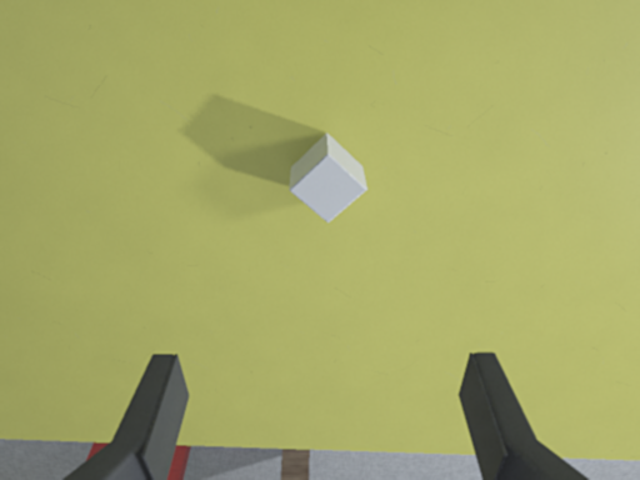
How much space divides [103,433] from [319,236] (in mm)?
264

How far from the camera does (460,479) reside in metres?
1.953

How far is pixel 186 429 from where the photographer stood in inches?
14.80

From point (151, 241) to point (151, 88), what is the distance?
0.301 feet

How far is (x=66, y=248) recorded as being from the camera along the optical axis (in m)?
0.273

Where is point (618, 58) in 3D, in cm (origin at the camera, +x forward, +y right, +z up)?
(21.5, 14.1, 8.6)

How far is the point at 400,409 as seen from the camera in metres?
0.365

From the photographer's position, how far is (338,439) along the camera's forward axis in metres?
0.387

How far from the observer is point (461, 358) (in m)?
0.332

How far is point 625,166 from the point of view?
247mm

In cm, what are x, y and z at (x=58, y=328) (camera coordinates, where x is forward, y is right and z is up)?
(30.9, -17.8, -6.0)

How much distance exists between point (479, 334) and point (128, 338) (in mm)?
244

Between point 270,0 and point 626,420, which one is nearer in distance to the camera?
point 270,0

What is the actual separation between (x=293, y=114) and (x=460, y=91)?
8.3 cm

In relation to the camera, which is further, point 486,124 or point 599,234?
point 599,234

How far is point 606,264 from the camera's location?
0.285 m

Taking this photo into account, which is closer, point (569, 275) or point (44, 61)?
point (44, 61)

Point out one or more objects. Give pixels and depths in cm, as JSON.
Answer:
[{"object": "cube", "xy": [328, 178], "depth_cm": 21.9}]
